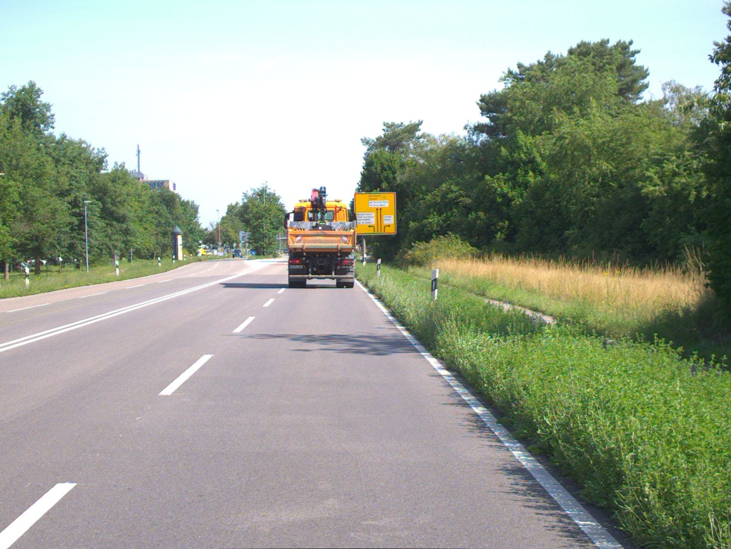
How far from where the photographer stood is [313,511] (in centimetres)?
906

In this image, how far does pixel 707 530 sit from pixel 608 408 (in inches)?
107

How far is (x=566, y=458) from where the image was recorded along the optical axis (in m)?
11.0

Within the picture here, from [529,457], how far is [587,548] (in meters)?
3.43

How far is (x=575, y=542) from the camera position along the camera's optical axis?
26.6 feet

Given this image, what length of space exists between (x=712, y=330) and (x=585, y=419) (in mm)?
13644

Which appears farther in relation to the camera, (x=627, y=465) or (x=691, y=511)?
(x=627, y=465)

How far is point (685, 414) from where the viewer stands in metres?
8.91

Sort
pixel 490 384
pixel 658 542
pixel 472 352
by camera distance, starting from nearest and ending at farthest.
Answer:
pixel 658 542 < pixel 490 384 < pixel 472 352

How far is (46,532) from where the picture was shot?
839 centimetres

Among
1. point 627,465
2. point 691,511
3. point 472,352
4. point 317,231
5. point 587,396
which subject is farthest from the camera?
point 317,231

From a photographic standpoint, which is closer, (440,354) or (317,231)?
(440,354)

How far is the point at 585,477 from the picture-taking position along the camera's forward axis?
10159mm

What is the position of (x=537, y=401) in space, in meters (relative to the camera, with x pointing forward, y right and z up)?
(12.38, 1.35, -1.00)

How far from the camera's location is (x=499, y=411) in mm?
14651

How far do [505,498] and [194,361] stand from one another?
1157 centimetres

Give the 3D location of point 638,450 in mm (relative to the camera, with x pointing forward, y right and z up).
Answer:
(8888, 1549, -989)

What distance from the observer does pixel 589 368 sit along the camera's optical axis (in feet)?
42.7

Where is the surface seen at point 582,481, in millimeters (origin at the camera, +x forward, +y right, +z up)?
(10129, 1399, -1323)

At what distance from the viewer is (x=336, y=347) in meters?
24.0

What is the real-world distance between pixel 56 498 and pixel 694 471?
3.98 metres

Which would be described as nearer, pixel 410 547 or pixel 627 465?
pixel 410 547

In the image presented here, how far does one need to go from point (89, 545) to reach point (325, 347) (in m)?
15.9
